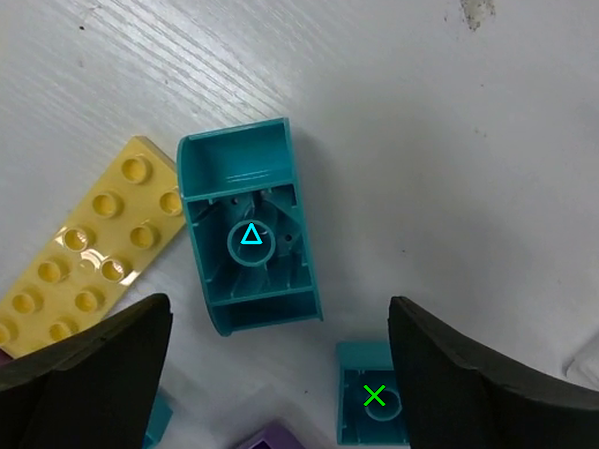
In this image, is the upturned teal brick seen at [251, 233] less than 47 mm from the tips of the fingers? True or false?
true
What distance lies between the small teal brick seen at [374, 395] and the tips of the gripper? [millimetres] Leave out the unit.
48
